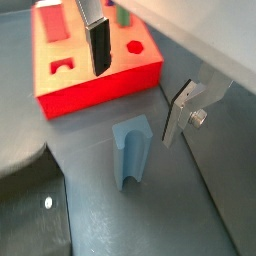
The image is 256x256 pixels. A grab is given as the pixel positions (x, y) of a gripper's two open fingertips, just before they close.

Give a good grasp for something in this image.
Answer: [[96, 169], [158, 129]]

